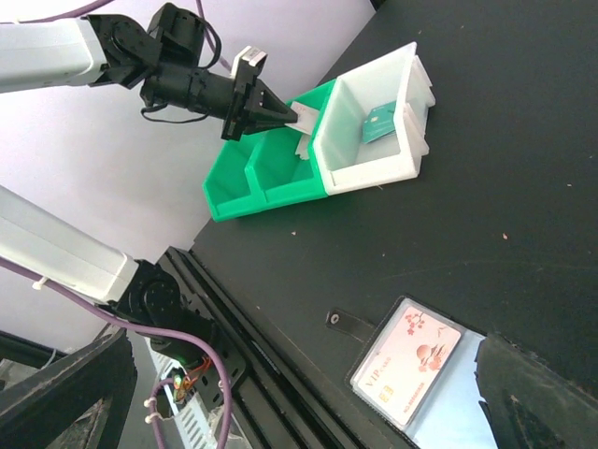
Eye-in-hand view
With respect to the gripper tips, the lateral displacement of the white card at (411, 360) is 92 millimetres right.
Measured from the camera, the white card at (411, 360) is 304 millimetres away.
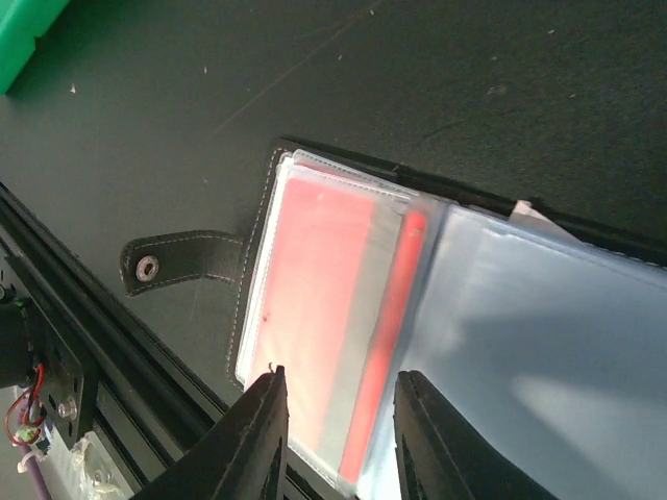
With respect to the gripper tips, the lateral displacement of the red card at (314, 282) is 9 millimetres left.
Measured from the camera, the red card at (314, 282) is 134 millimetres away.
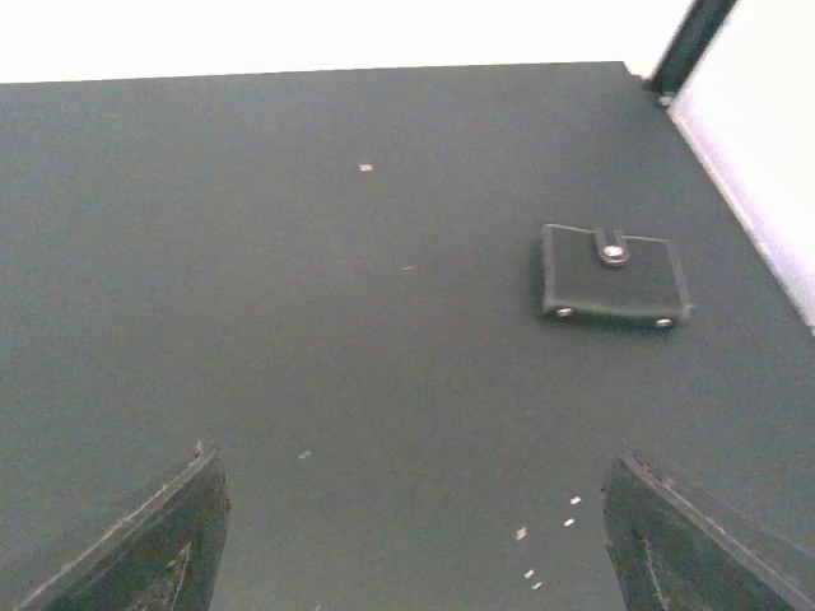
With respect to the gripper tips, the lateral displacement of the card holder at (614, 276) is 156 millimetres right.
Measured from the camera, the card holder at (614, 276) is 384 millimetres away.
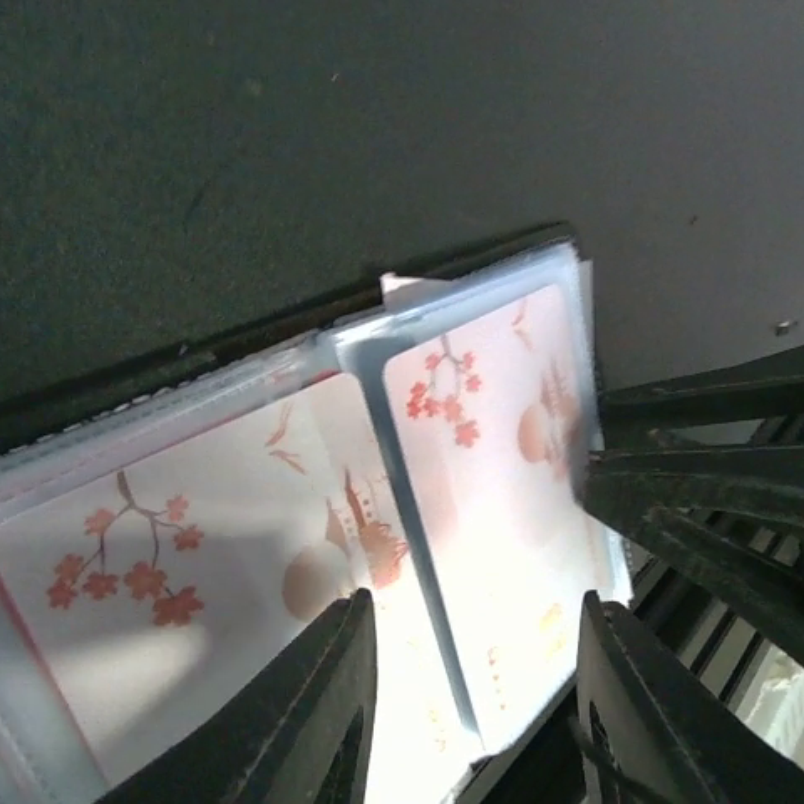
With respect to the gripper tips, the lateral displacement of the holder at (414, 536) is 12 millimetres left.
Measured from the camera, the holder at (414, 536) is 118 millimetres away.
